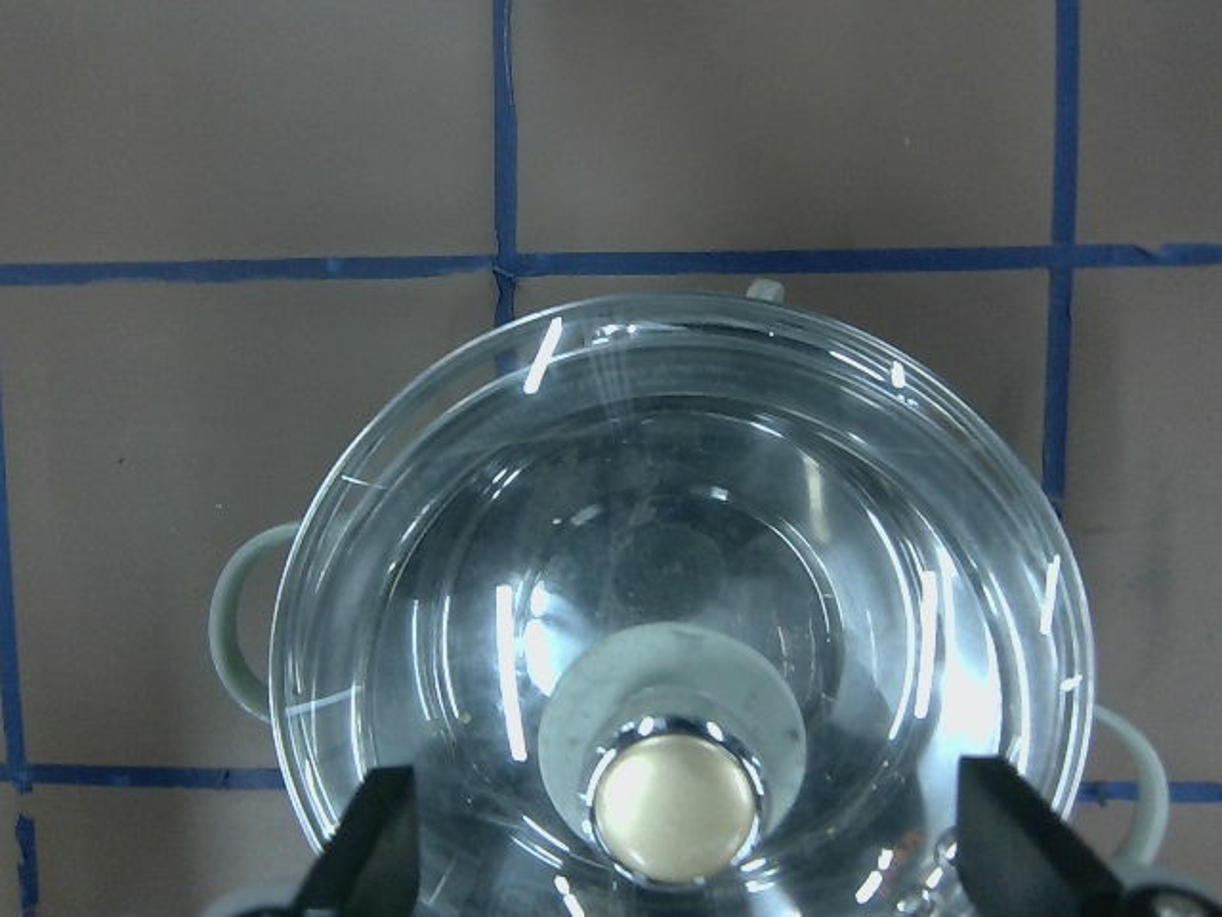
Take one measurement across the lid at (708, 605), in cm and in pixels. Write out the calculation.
Physical size: about 23.7 cm
Edges: (277, 605), (1085, 605)
Size in the image = 1085 - 277 = 808 px
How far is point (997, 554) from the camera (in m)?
0.258
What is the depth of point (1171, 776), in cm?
39.8
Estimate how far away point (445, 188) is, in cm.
39.0
